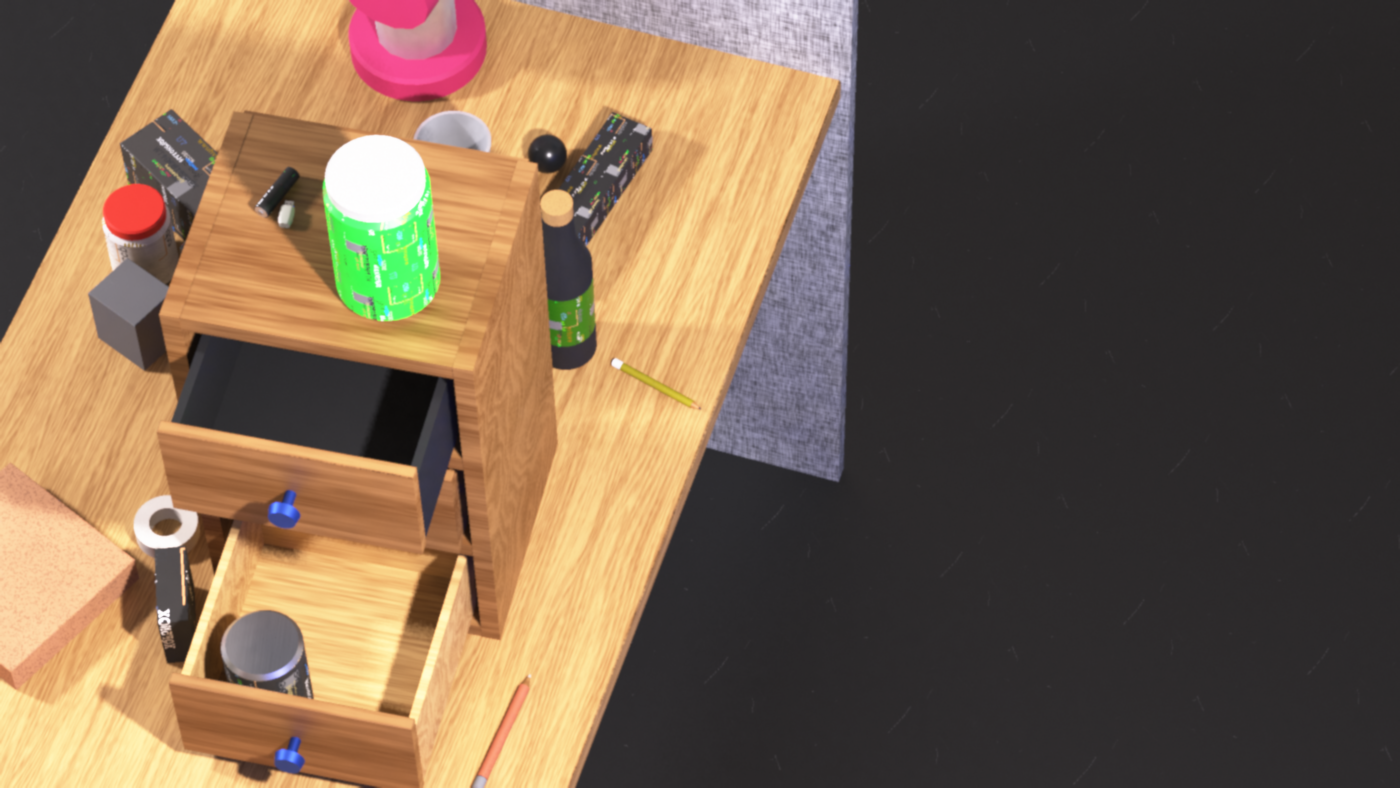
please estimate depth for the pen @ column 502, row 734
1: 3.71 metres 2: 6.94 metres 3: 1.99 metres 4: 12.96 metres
1
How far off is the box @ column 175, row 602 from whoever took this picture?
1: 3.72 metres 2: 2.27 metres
1
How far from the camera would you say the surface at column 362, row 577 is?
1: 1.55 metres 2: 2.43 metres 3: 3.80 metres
3
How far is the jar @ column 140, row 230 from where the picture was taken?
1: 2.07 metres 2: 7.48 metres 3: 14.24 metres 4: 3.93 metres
4
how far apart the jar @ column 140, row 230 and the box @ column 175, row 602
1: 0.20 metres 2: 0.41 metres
2
